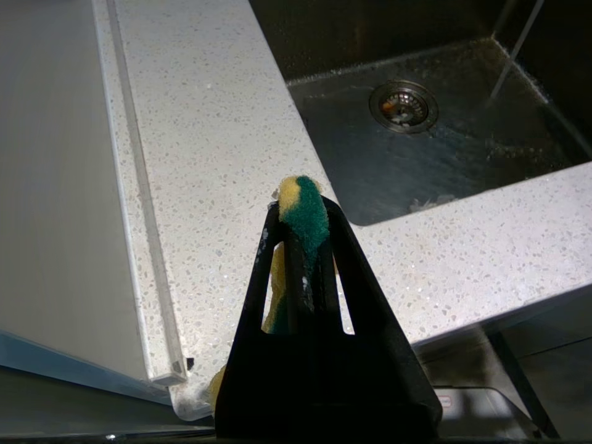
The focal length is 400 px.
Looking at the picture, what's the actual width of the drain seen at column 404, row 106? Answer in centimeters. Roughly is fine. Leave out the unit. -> 12
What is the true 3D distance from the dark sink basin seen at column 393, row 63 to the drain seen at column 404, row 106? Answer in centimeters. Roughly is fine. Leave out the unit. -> 10
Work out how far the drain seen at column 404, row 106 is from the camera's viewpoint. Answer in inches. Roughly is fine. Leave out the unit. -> 27
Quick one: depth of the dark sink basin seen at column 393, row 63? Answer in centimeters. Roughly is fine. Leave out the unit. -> 73
